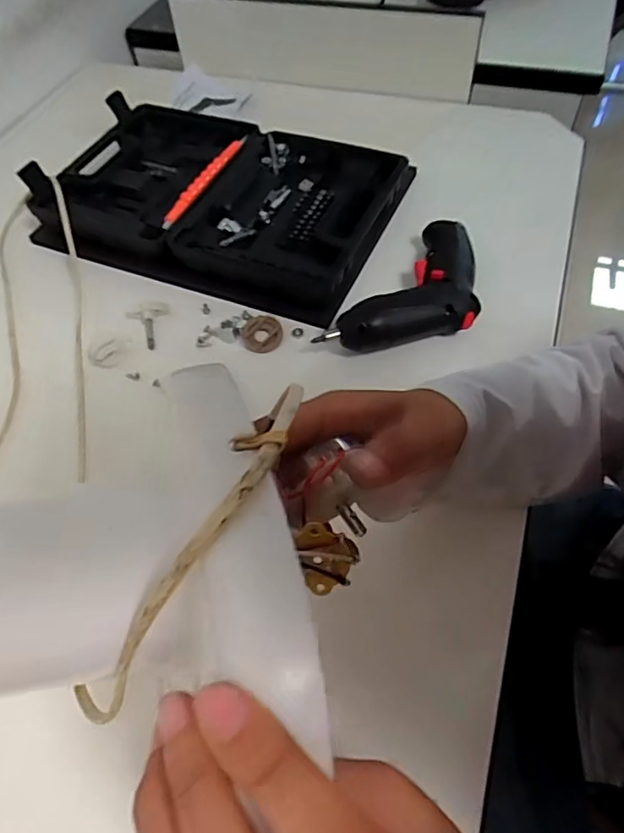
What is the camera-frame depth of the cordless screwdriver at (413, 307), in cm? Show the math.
Edges: (344, 347), (465, 227)
Real size across the view ≈ 14.7 cm
Apparent size = √((465 − 344)² + (347 − 227)²) = 170 px
Focal length ≈ 550 px
Depth = focal length × real size ÷ apparent size = 550 × 14.7 ÷ 170 = 47.6 cm
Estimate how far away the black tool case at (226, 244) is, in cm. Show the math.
Edges: (26, 164), (365, 264)
Real size across the view ≈ 37.0 cm
Apparent size = √((365 − 26)² + (264 − 164)²) = 353 px
Depth = focal length × real size ÷ apparent size = 550 × 37.0 ÷ 353 = 57.6 cm
